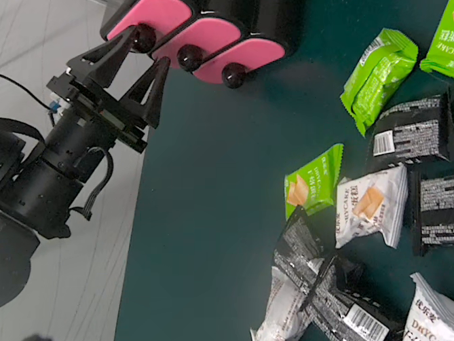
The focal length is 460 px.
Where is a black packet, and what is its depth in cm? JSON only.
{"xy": [411, 136], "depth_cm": 32.6}
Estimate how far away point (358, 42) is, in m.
0.430
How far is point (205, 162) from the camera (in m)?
0.627
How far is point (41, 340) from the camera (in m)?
0.093
